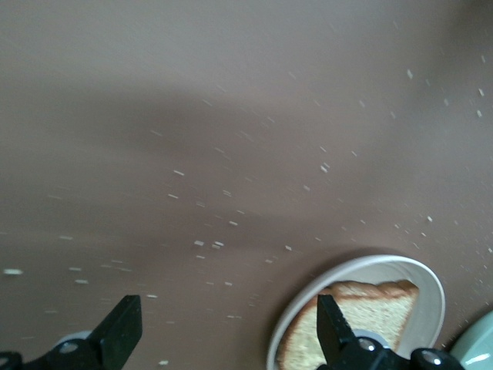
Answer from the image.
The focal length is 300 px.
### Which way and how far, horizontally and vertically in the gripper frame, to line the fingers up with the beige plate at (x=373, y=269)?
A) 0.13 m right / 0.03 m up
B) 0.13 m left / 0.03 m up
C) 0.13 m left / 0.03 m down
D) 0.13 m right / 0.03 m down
D

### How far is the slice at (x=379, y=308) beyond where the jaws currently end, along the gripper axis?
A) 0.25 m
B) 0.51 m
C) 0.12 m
C

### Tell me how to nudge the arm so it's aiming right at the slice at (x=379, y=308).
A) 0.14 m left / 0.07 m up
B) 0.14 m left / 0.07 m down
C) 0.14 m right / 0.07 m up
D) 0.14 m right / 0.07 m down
D

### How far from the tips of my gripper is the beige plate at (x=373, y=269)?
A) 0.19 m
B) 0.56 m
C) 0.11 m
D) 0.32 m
A

